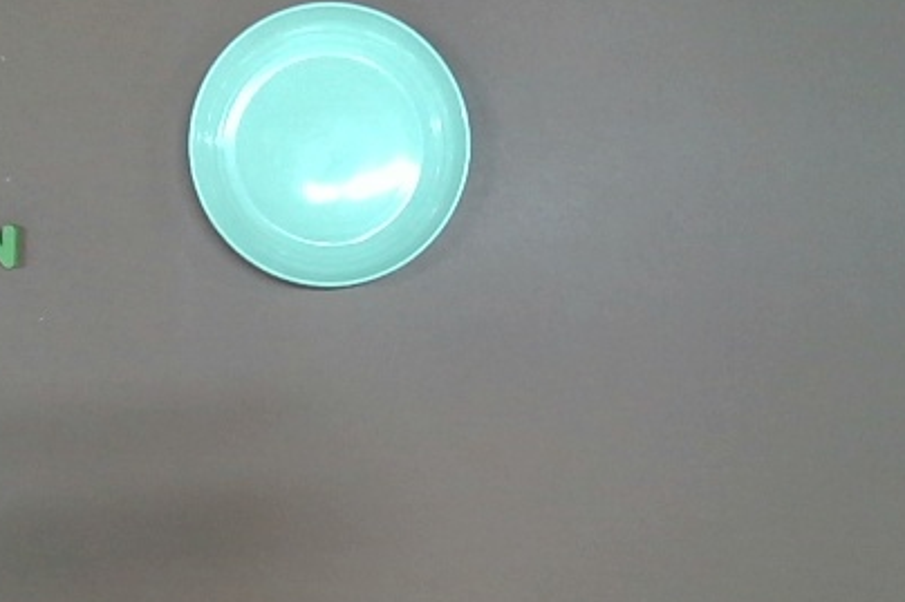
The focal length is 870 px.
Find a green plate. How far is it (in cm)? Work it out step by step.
Position in the image: (328, 119)
Endpoints: (230, 45), (428, 243)
Apparent size = √((428 - 230)² + (243 - 45)²) = 280 px
Actual size ≈ 19.7 cm
Distance from the camera = focal length × actual size / apparent size = 870 × 19.7 / 280 = 61.2 cm
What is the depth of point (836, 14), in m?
0.625
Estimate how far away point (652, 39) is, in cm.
62.7
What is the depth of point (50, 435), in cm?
65.0
